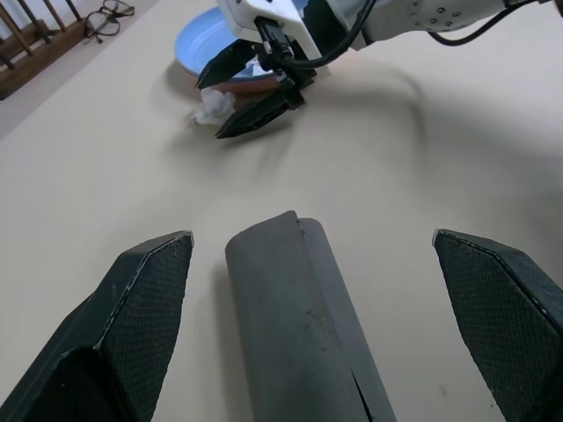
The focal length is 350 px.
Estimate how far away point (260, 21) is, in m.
0.225
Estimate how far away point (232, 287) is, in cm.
19.3
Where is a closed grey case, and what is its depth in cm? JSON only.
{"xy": [304, 330], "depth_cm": 16.3}
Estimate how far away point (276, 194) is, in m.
0.265
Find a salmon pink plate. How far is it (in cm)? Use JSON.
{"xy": [251, 84], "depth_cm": 33.3}
